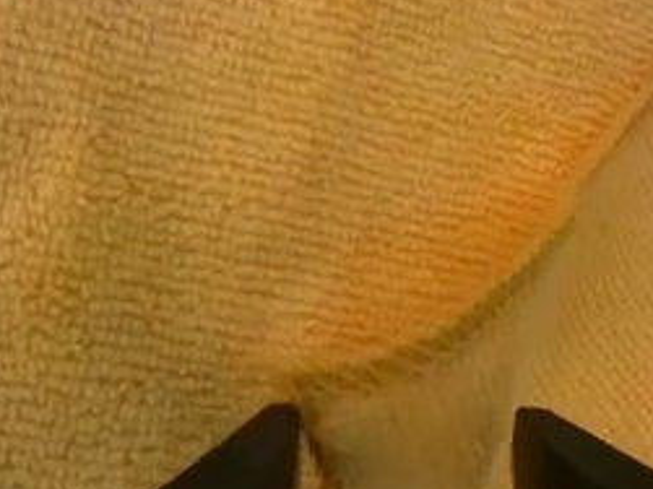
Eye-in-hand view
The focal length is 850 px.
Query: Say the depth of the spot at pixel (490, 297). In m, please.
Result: 0.125
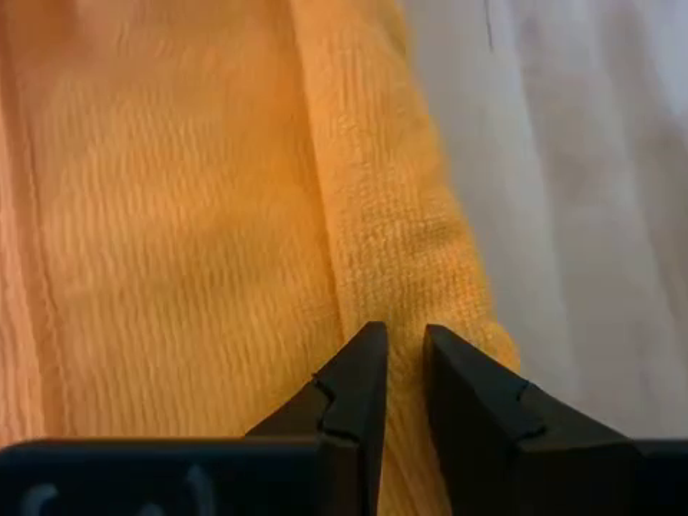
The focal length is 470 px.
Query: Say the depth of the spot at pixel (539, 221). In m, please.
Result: 0.148
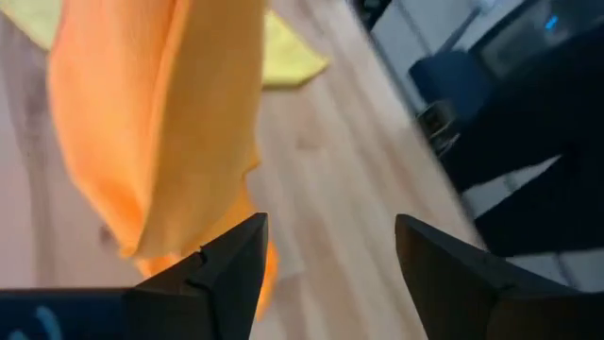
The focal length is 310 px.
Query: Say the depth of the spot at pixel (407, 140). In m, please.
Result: 0.481
